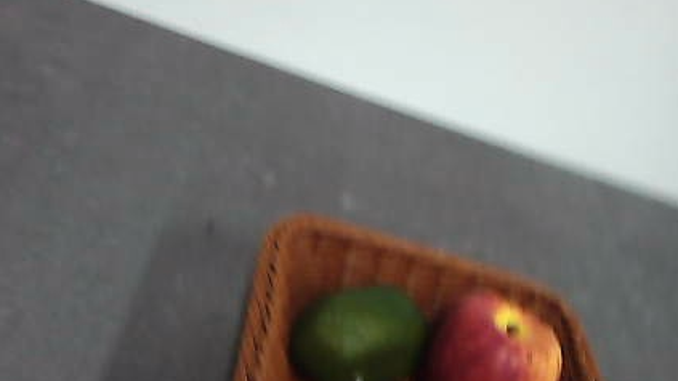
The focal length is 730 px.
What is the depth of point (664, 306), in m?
0.62
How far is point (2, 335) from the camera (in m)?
0.36
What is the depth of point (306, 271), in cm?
42.2
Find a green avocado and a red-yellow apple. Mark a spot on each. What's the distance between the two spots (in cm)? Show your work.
Green avocado: pixel (361, 332), depth ≈ 36.8 cm
Red-yellow apple: pixel (492, 368), depth ≈ 36.7 cm
Offset across the image ≈ 6.9 cm
Depth offset = 36.8 - 36.7 = 0.1 cm
Total distance = sqrt(offset across the image^2 + depth offset^2) = sqrt(6.9^2 + 0.1^2) = 6.9 cm
